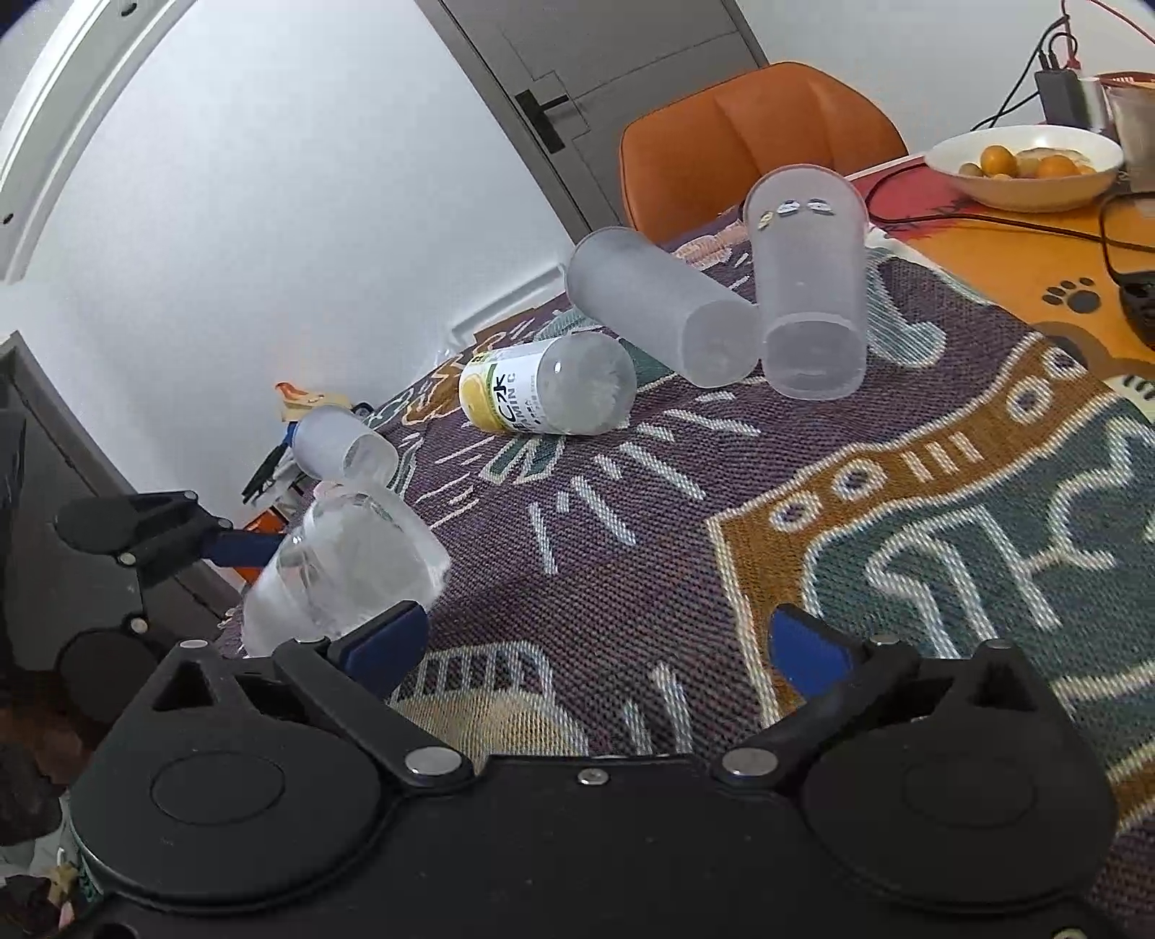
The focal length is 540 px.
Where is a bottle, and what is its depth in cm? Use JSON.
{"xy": [575, 383], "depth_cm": 30.3}
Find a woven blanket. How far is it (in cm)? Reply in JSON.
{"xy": [976, 497], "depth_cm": 16.2}
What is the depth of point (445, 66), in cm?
129.4
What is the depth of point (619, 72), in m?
1.328
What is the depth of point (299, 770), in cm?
4.9
